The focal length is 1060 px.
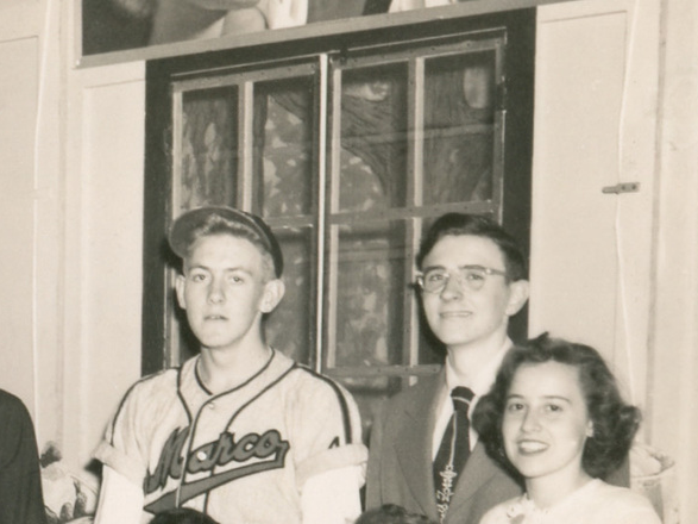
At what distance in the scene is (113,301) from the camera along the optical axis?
407 cm

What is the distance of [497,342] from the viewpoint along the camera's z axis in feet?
9.05

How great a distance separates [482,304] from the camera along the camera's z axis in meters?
2.71

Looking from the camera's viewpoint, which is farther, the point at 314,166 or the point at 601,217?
the point at 314,166

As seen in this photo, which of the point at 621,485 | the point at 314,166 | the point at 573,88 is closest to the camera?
the point at 621,485

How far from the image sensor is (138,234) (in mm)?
4020

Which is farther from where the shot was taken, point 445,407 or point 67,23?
point 67,23

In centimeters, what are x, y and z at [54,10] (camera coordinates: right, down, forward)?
(-118, -101, 423)

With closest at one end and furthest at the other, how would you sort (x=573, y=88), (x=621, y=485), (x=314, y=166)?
(x=621, y=485)
(x=573, y=88)
(x=314, y=166)

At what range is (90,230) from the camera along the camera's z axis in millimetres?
4130

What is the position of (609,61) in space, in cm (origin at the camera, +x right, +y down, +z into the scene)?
(74, -57, 299)

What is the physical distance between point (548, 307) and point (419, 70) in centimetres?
94

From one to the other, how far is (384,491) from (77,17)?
2.41 metres

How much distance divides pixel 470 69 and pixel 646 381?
45.1 inches

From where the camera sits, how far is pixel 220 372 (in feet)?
9.49

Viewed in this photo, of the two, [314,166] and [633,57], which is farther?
[314,166]

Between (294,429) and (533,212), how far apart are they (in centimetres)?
96

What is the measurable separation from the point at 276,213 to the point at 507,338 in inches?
51.3

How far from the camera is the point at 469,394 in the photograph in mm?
2729

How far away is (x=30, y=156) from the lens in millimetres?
4257

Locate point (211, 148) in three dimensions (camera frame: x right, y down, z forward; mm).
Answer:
(-521, -429, 3991)

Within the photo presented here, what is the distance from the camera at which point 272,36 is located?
3.71 metres

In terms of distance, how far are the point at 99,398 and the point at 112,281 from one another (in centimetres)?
45
